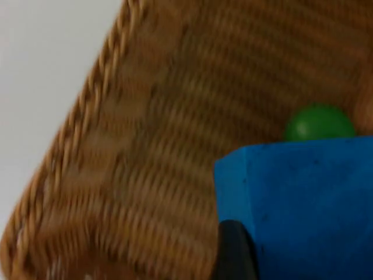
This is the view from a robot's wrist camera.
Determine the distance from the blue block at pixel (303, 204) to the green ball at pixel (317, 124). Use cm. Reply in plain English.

Somewhere around 12.4cm.

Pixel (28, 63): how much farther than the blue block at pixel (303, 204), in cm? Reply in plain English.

Something like 15.0cm.

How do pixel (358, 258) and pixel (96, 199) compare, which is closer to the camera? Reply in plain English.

Pixel (358, 258) is closest.

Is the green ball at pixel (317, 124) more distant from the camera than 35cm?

no

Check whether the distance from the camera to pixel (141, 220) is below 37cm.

yes

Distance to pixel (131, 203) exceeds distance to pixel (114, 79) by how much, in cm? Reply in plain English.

About 4.0cm.

